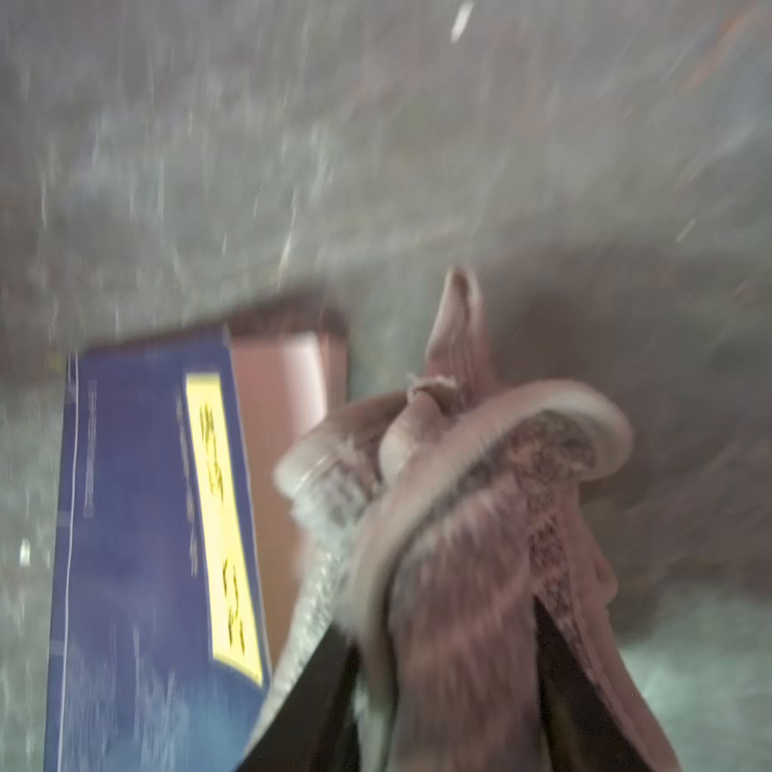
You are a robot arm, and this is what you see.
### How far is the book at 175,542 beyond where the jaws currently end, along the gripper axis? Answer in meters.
0.060 meters.

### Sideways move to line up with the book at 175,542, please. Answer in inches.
Left: 4.0 inches.

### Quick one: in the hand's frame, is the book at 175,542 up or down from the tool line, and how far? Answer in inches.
Down: 1.5 inches.

